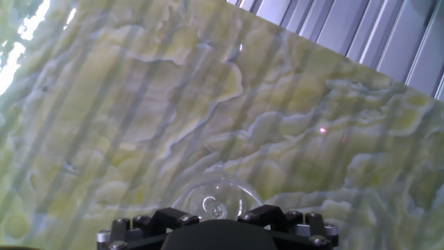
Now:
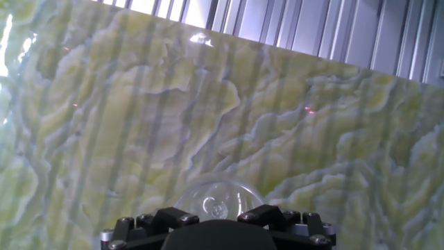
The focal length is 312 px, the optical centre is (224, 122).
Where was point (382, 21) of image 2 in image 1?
[430, 30]
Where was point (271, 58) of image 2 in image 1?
[290, 48]
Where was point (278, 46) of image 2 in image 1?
[301, 35]
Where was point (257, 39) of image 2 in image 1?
[278, 23]
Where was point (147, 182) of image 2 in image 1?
[112, 164]
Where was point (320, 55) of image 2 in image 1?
[348, 56]
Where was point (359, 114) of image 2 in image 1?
[382, 135]
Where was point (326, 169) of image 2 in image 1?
[329, 193]
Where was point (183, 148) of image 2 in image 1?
[163, 131]
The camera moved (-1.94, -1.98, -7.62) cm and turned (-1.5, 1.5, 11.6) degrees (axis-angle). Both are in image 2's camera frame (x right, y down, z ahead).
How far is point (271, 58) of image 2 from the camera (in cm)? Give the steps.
Same point in image 1: (290, 48)
Lens distortion: small
Corrected for the turn = (290, 48) rotated by (1.5, -1.5, -11.6) degrees = (265, 29)
Disparity in y = 29 - 58 = -29 px
Pixels from centre = 29 - 122 = -93 px
Depth = (focal length * move down - pixels from centre * move ahead) / disparity = (312 * (-1.98) - (-93) * (-7.62)) / (-29) = (-617.76 - 708.66) / (-29) = -1326.42 / (-29) = 45.7 cm
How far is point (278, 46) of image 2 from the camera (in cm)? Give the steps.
Same point in image 1: (301, 35)
Lens distortion: small
Corrected for the turn = (301, 35) rotated by (1.5, -1.5, -11.6) degrees = (273, 14)
Disparity in y = 14 - 46 = -32 px
Pixels from centre = 14 - 122 = -108 px
Depth = (focal length * move down - pixels from centre * move ahead) / disparity = (312 * (-1.98) - (-108) * (-7.62)) / (-32) = (-617.76 - 822.96) / (-32) = -1440.72 / (-32) = 45.0 cm
